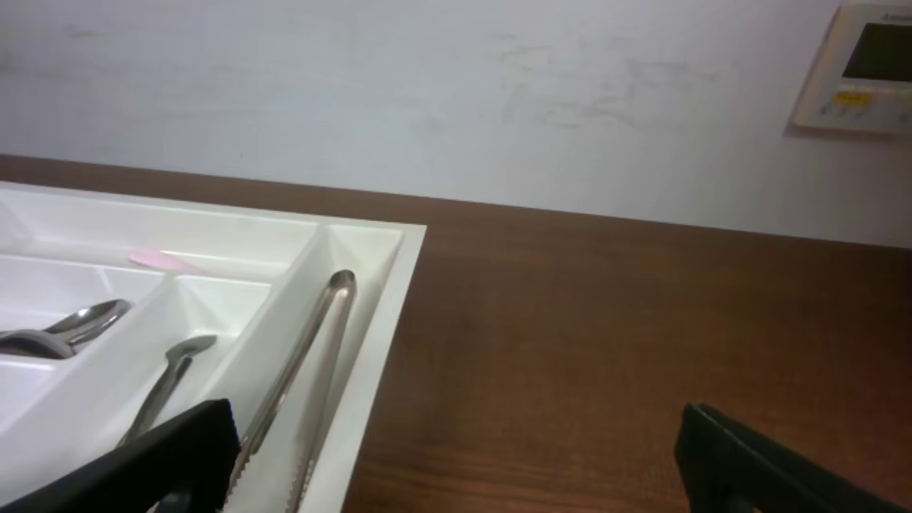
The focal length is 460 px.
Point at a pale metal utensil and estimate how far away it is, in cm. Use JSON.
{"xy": [185, 349], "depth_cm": 34.3}
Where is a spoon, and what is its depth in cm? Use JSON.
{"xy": [49, 342], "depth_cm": 33.5}
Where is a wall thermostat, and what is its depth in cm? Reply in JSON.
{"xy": [857, 97], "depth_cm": 50.1}
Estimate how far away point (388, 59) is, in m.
0.545
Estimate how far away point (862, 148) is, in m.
0.531
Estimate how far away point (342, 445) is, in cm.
22.7
